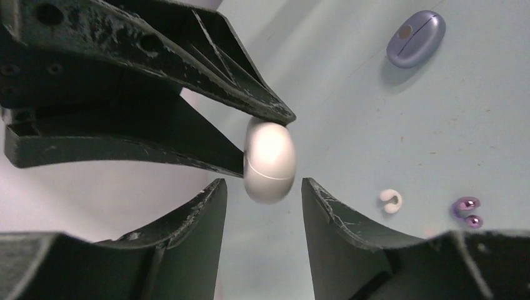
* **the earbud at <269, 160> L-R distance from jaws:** right by 0.3 cm
